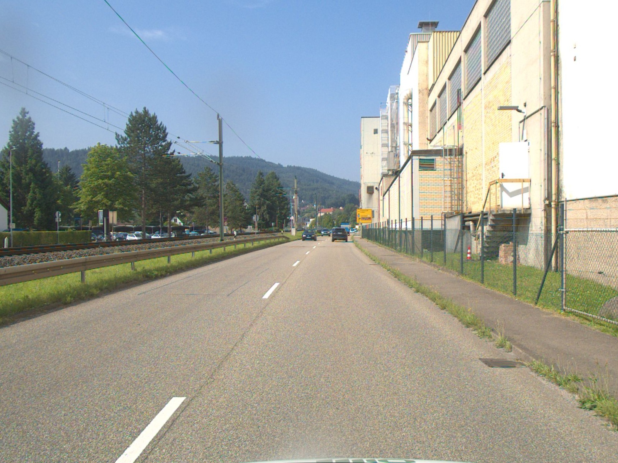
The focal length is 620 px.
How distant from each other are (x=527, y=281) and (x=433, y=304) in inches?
144

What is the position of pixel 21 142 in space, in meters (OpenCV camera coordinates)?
(-30.39, -8.99, 67.15)

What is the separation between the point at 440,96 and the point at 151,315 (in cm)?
3409

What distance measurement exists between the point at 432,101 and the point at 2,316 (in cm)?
3953

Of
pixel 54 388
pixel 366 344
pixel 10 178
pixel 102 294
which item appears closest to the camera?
pixel 54 388

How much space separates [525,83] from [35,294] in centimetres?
1547

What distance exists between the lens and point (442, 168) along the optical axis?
105 ft

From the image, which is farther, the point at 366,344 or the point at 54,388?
the point at 366,344

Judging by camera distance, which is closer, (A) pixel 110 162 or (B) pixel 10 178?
(B) pixel 10 178

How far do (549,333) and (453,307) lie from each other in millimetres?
2919

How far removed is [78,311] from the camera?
11.8 meters

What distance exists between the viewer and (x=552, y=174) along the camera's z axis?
17.9 meters

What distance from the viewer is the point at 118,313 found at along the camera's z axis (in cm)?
1159

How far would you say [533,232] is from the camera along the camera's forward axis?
1914 cm

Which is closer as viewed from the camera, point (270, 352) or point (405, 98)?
point (270, 352)

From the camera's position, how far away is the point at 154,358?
298 inches

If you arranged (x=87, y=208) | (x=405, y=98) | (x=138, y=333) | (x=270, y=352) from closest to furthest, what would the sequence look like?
(x=270, y=352) → (x=138, y=333) → (x=405, y=98) → (x=87, y=208)

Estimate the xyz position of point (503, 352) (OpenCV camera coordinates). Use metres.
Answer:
(2.55, 1.51, 8.11)

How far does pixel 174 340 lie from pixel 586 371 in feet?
17.5

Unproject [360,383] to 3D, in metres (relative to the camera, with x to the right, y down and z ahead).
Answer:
(0.53, 1.49, 6.40)

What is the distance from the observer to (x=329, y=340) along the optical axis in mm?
8735

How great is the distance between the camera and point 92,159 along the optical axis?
78.3 m

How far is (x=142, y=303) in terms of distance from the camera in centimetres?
1312
